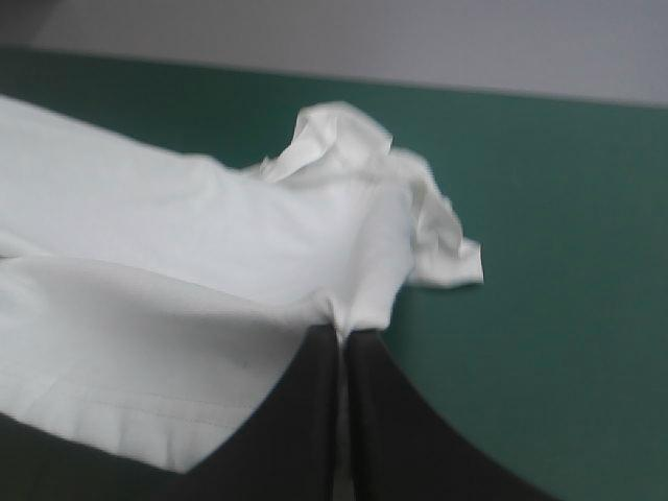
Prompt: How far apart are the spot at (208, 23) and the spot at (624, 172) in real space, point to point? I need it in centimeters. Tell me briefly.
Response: I'd say 61.4cm.

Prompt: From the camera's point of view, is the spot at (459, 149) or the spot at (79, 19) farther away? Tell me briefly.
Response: The spot at (79, 19).

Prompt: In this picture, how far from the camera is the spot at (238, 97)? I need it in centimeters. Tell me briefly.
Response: About 71.4cm.

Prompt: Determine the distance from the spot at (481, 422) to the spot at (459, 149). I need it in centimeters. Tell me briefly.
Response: Approximately 32.2cm.

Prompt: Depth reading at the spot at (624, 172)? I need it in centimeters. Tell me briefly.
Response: Close to 61.1cm.

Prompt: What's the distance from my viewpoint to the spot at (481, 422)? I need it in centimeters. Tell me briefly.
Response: It's roughly 47.9cm from the lens.

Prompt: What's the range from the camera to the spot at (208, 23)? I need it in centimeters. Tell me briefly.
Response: Estimated at 79.2cm.

